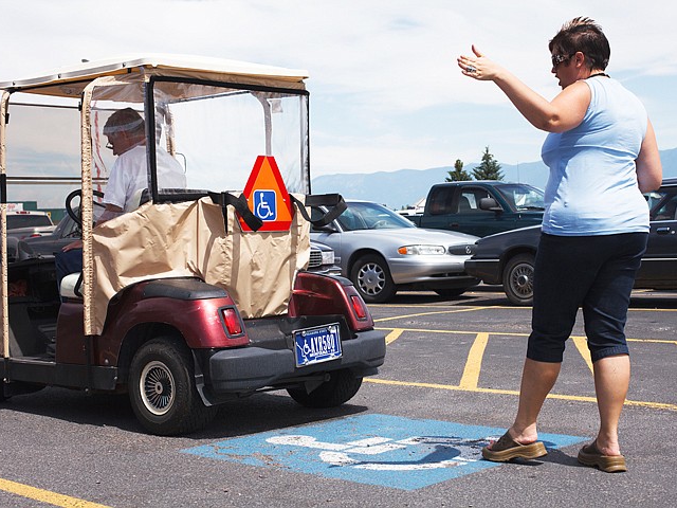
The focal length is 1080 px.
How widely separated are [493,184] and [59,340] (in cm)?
1236

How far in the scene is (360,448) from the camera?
5.83 metres

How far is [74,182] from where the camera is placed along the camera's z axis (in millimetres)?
8387

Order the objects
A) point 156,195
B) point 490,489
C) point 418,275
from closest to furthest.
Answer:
point 490,489, point 156,195, point 418,275

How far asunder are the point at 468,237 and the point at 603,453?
1151 cm

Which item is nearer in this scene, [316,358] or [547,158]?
[547,158]

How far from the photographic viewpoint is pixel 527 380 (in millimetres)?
5295

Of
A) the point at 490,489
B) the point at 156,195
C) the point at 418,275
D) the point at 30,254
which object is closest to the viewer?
the point at 490,489

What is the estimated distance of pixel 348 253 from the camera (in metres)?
16.4

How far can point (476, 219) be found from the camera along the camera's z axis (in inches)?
720

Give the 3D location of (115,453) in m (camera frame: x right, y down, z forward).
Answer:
(-1.20, 1.08, 5.84)

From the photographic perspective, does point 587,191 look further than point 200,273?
No

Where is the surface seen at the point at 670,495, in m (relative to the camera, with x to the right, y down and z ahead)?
(1.43, 1.04, 4.68)

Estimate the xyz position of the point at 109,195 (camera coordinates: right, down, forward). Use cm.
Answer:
(-143, -37, 673)

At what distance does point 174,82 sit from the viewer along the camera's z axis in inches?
258

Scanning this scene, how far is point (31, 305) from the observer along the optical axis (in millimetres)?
7757

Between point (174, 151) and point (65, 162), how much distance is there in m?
1.68

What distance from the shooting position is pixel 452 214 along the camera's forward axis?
18668mm

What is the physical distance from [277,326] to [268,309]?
0.44 feet

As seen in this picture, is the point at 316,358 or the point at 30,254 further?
the point at 30,254

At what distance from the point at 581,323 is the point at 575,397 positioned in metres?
4.82

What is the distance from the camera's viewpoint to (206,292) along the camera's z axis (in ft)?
20.2

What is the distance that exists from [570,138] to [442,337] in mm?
6020
